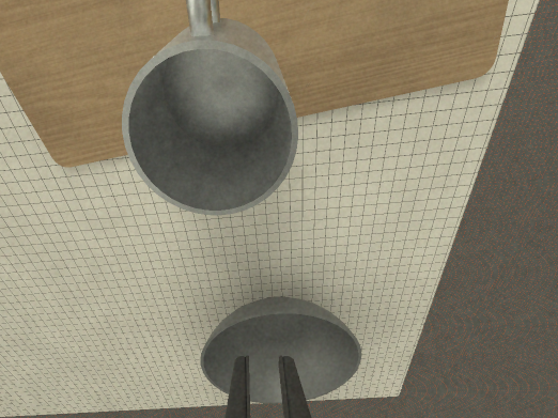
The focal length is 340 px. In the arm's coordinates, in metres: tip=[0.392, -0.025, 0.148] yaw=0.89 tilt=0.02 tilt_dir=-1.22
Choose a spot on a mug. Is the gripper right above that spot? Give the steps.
Mug: at (211, 117)
Going straight down, the gripper lands at: (254, 180)
Error right in the picture ≈ -0.031 m
Error up in the picture ≈ 0.049 m
Picture right, in the arm's axes = (cos(yaw), sin(yaw)) = (cos(0.89), sin(0.89)) = (0.629, 0.777)
Picture up, in the arm's axes = (-sin(yaw), cos(yaw)) = (-0.777, 0.629)
Move = error right · picture right + error up · picture up = -0.031 · (0.629, 0.777) + 0.049 · (-0.777, 0.629) = (-0.058, 0.007) m
Target = tip + move = (0.392, -0.025) + (-0.058, 0.007) = (0.334, -0.018) m
Length of the move = √((-0.058)² + 0.007²) = 0.058 m
Lined up (within 0.02 m)? 0.058 ≥ 0.02, so no
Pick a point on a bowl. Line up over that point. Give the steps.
Bowl: at (284, 336)
Going straight down, the gripper lands at: (254, 180)
Error right in the picture ≈ 0.040 m
Error up in the picture ≈ -0.193 m
Picture right, in the arm's axes = (cos(yaw), sin(yaw)) = (cos(0.89), sin(0.89)) = (0.629, 0.777)
Picture up, in the arm's axes = (-sin(yaw), cos(yaw)) = (-0.777, 0.629)
Move = error right · picture right + error up · picture up = 0.040 · (0.629, 0.777) + (-0.193) · (-0.777, 0.629) = (0.175, -0.090) m
Target = tip + move = (0.392, -0.025) + (0.175, -0.090) = (0.567, -0.115) m
Length of the move = √(0.175² + (-0.090)²) = 0.197 m
Lined up to begin with (within 0.02 m)? 0.197 ≥ 0.02, so no
